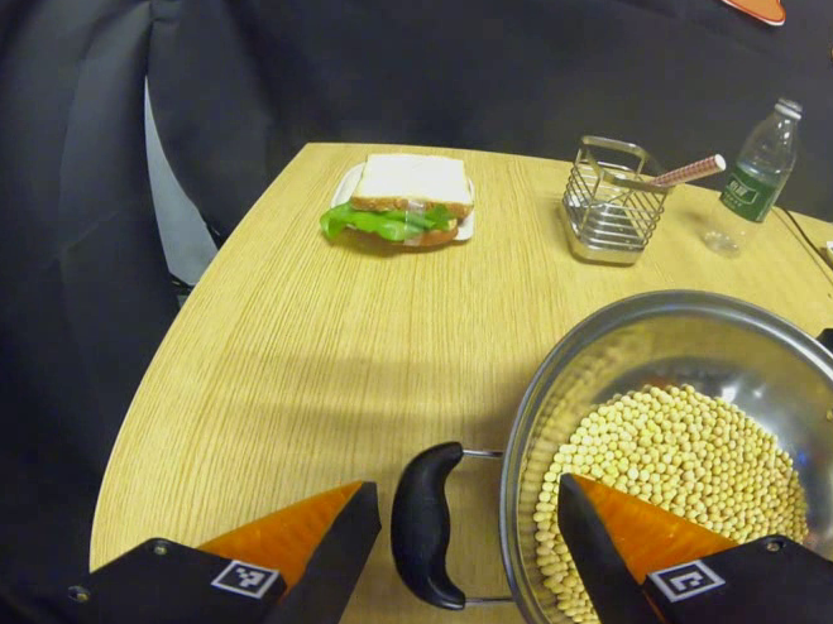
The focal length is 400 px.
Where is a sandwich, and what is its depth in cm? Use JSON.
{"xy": [408, 205], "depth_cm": 31.8}
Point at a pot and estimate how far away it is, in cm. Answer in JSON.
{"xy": [700, 340], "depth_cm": 23.1}
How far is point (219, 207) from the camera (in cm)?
56.6
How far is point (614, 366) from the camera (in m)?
0.223
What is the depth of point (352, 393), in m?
0.231
